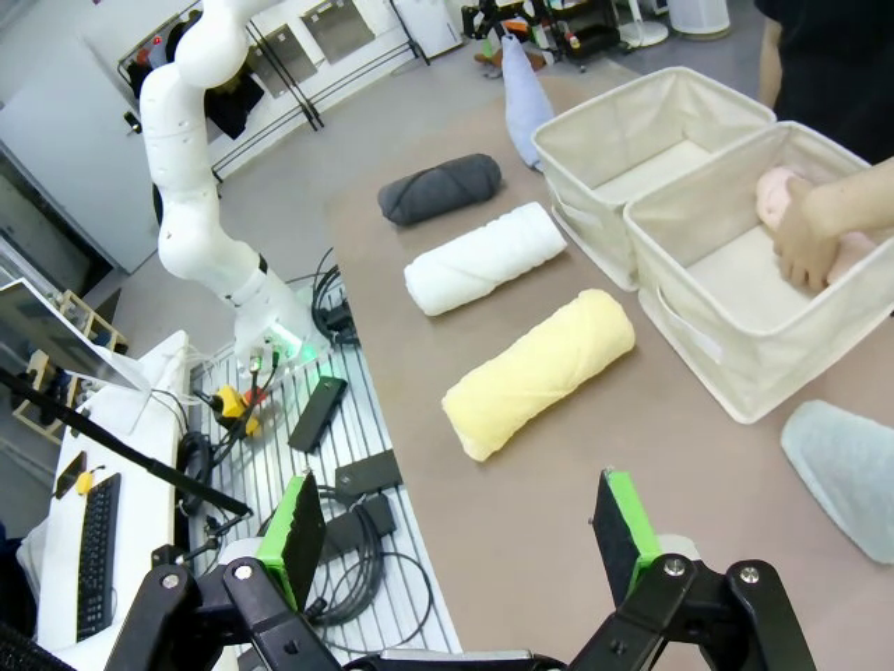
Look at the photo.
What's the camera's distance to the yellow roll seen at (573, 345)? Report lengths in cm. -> around 51.4 cm
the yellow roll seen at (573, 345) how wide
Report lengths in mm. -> around 77 mm
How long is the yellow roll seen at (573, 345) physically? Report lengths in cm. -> around 21.7 cm
